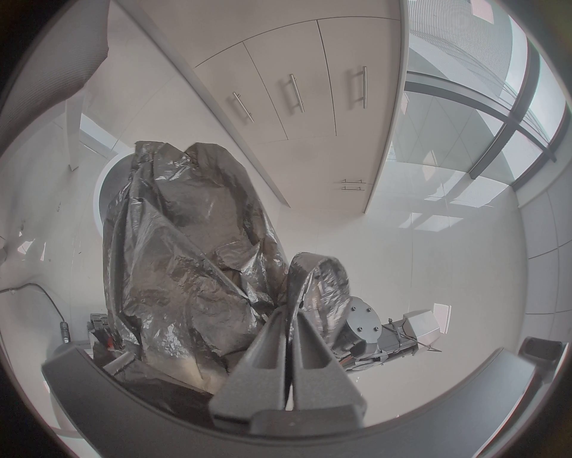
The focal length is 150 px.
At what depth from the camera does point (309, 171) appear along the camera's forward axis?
2.871 ft

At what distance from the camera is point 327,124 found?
54.0cm

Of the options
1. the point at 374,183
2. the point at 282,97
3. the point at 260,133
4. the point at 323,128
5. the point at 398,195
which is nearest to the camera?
the point at 282,97

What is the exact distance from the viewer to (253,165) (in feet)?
3.317

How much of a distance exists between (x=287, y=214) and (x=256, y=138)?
32.65 inches

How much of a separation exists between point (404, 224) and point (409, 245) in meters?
0.179

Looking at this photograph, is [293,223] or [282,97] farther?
[293,223]

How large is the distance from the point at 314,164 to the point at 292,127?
10.30 inches

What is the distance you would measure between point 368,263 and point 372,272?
0.248 ft

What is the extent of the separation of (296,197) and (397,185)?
3.105 ft

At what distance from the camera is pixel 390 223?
3.644ft

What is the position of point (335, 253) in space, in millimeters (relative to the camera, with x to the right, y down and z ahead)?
(390, 188, 1180)

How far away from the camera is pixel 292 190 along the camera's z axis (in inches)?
44.75

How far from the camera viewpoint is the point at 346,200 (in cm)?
110.0

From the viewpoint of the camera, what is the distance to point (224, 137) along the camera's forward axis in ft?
2.356

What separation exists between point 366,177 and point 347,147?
0.255 m

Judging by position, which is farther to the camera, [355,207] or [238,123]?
[355,207]

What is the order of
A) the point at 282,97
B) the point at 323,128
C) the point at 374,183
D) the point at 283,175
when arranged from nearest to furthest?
the point at 282,97
the point at 323,128
the point at 374,183
the point at 283,175

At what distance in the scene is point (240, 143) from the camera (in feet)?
2.633

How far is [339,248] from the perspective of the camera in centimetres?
118.5

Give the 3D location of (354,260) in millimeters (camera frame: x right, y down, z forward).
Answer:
(523, 236, 1119)

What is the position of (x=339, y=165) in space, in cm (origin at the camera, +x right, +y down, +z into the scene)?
(28.3, -34.2, 76.3)

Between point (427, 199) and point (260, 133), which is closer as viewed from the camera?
point (260, 133)
